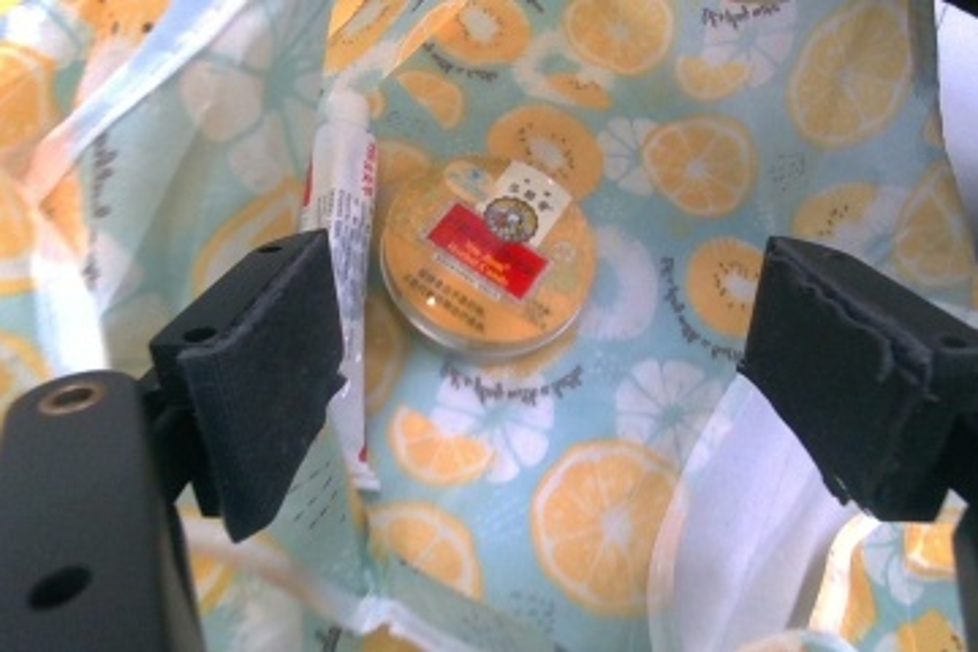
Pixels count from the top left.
* **depth of the white tube:** 18.9cm
* **the round tin width estimate:** 7.0cm
* **the white tube at (x=340, y=205) ↔ the round tin at (x=487, y=254) distance:** 4.9cm
* **distance from camera to the round tin:** 19.0cm
